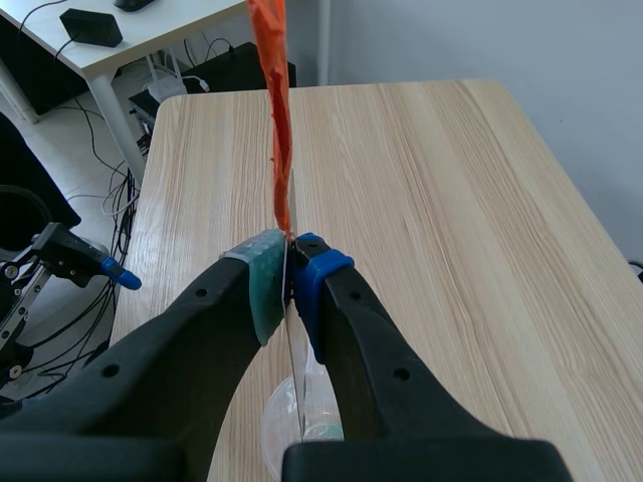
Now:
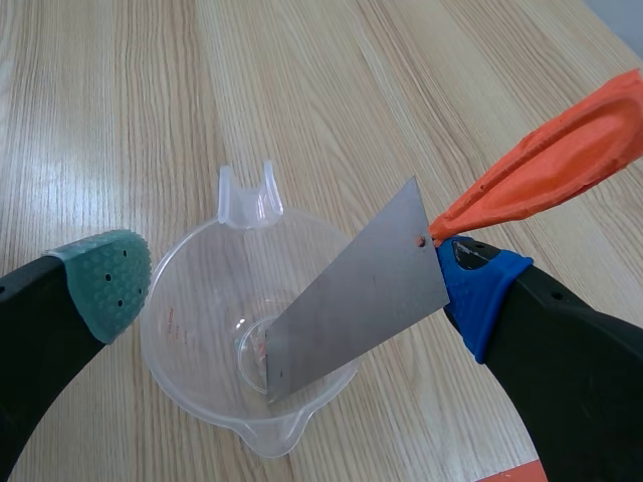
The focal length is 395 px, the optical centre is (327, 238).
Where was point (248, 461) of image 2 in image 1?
out of view
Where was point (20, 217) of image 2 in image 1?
hidden
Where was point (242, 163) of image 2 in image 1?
hidden
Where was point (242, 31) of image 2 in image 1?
[320, 195]
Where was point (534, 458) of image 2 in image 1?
out of view
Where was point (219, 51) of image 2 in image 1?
[303, 210]
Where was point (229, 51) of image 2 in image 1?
[310, 211]
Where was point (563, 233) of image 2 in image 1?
[535, 390]
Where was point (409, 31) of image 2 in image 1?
[442, 207]
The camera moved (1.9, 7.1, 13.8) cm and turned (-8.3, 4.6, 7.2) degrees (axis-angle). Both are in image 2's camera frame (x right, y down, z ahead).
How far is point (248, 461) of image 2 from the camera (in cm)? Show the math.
Same point in image 1: out of view, so can't triangulate
Depth by eye ≈ 21.0 cm
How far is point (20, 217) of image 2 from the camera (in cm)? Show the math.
Same point in image 1: hidden, so can't triangulate
Depth by eye ≈ 27.6 cm
